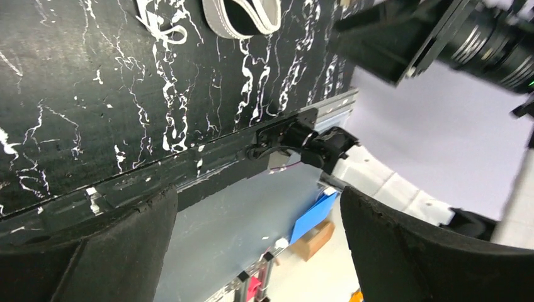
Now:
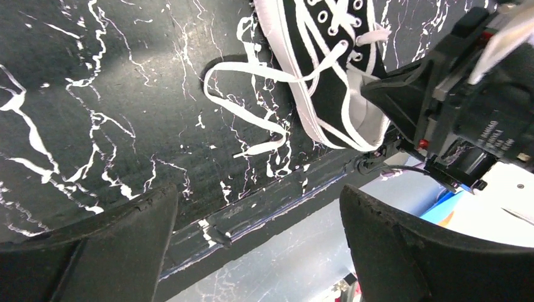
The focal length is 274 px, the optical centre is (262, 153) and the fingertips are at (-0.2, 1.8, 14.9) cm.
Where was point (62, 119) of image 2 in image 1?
out of view
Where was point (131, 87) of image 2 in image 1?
[25, 21]
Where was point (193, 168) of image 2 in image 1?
[86, 124]
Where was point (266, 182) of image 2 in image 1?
[162, 155]
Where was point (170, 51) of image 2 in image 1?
out of view
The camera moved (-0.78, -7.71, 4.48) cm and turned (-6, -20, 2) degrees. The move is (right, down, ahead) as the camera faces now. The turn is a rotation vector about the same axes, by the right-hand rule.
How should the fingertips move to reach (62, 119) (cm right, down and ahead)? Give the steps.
Match in image 1: out of view, so can't triangulate
Estimated depth ≈ 21.0 cm
Right of the camera ≈ -15.6 cm
Down from the camera ≈ -2.7 cm
From the fingertips = (right, down, depth) - fingertips = (-15.6, -2.7, 21.0) - (-0.2, 1.8, 14.9) = (-15.4, -4.5, 6.1) cm
Would closing now pinch that exact spot? no
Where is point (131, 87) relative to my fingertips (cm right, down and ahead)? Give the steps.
Match in image 1: (25, 21)
Lens distortion: small
With the camera's turn undone = (25, 21) rotated by (6, 20, -2) degrees = (147, 20)
Shift in y = 20 - 87 = -67 px
Pixels from centre = 20 - 153 = -133 px
Depth = (focal length * move down - pixels from centre * move ahead) / shift = (274 * (-7.71) - (-133) * 4.48) / (-67) = (-2112.54 - (-595.84)) / (-67) = -1516.7 / (-67) = 22.6 cm
Right of the camera = (x - centre x) * depth / focal length = (131 - 262) * 22.6 / 274 = -10.8 cm
Down from the camera = (y - centre y) * depth / focal length = (87 - 153) * 22.6 / 274 = -5.4 cm
From the fingertips = (right, down, depth) - fingertips = (-10.8, -5.4, 22.6) - (-0.2, 1.8, 14.9) = (-10.6, -7.2, 7.7) cm
Would closing now pinch that exact spot? no
